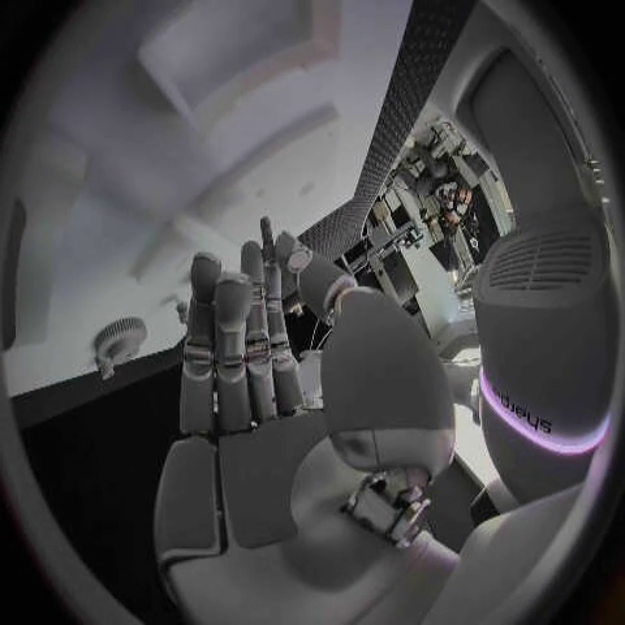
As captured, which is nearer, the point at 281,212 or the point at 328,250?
the point at 281,212

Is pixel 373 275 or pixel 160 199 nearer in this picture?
pixel 160 199

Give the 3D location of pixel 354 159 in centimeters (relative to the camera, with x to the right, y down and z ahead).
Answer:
(5.1, -13.2, 16.0)

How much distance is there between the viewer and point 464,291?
108.69 inches

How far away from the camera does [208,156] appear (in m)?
0.07

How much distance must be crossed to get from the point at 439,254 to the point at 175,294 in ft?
11.79

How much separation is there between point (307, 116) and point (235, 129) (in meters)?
0.05

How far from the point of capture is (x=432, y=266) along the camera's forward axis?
2941 millimetres

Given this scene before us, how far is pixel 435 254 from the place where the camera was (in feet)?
8.72

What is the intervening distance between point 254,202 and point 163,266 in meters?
0.09

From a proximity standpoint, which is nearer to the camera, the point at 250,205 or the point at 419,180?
the point at 250,205

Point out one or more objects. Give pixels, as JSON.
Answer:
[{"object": "board", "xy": [78, 235]}, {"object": "gear", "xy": [115, 341]}]

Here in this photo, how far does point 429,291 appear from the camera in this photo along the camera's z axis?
10.158ft

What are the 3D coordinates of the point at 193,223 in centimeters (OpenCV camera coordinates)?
(-8.3, -5.1, 10.5)

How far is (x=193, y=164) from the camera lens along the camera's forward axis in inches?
2.78

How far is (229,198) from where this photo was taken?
0.361 ft

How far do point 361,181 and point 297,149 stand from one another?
0.15 m

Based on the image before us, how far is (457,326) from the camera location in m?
2.90
